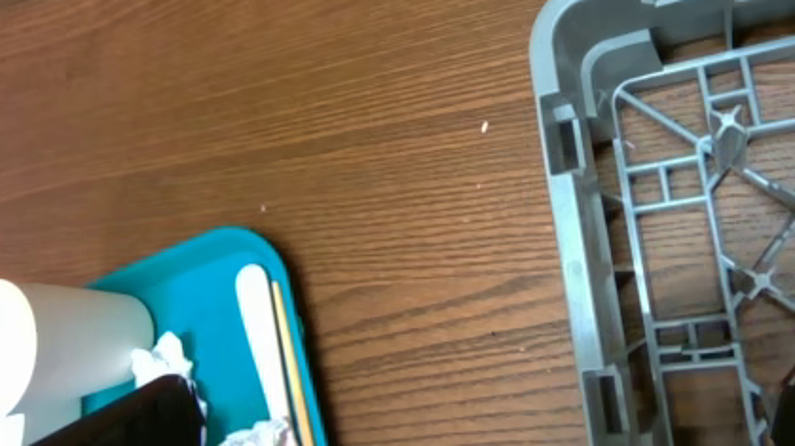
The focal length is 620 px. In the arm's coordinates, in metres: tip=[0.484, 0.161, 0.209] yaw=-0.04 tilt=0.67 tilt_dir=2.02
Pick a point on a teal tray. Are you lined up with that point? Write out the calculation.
Teal tray: pixel (181, 281)
Going straight down, the gripper lands at: (610, 340)
Error right in the image ≈ -0.291 m
Error up in the image ≈ 0.017 m
Image right, in the arm's axes = (cos(yaw), sin(yaw)) = (cos(-0.04), sin(-0.04)) = (0.999, -0.040)
Image up, in the arm's axes = (-sin(yaw), cos(yaw)) = (0.040, 0.999)
Move = error right · image right + error up · image up = -0.291 · (0.999, -0.040) + 0.017 · (0.040, 0.999) = (-0.290, 0.029) m
New position = tip + move = (0.484, 0.161) + (-0.290, 0.029) = (0.194, 0.190) m
Distance to move = √((-0.290)² + 0.029²) = 0.291 m
Lined up (within 0.02 m)? 0.291 ≥ 0.02, so no
